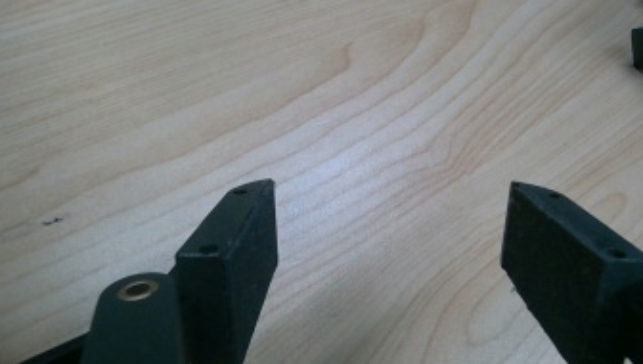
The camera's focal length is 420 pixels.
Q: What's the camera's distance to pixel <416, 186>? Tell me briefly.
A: Close to 15.9 cm.
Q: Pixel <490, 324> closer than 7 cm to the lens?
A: Nope
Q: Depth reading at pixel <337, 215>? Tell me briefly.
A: It's about 14.7 cm away.
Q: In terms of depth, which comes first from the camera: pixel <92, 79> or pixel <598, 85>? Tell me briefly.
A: Pixel <92, 79> is closer to the camera.
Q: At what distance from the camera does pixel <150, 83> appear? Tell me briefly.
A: Roughly 16.8 cm.
